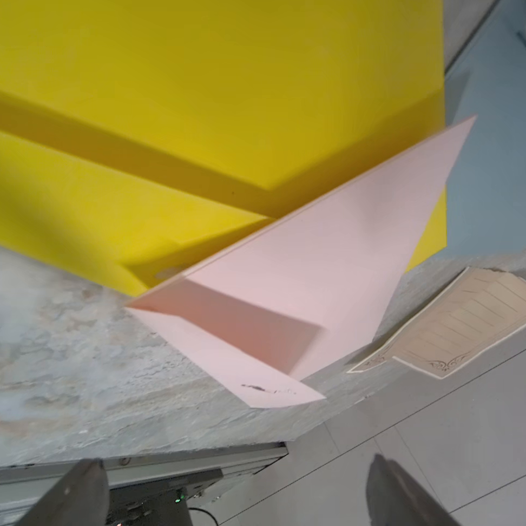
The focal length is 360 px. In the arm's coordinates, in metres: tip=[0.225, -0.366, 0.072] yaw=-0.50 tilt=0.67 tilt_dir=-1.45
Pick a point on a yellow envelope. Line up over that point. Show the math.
Yellow envelope: pixel (70, 65)
Where the gripper would land: (177, 311)
Offset right in the image ~ -0.005 m
Offset up in the image ~ 0.074 m
Image right, in the arm's axes = (cos(yaw), sin(yaw)) = (cos(-0.50), sin(-0.50)) = (0.878, -0.479)
Image up, in the arm's axes = (-sin(yaw), cos(yaw)) = (0.479, 0.878)
Move = offset right * image right + offset up * image up = -0.005 * (0.878, -0.479) + 0.074 * (0.479, 0.878) = (0.031, 0.067) m
Goal = tip + move = (0.225, -0.366) + (0.031, 0.067) = (0.256, -0.299) m
Distance to move = sqrt(0.031**2 + 0.067**2) = 0.074 m
Lined up before moving (within 0.02 m)? 0.074 >= 0.02, so no
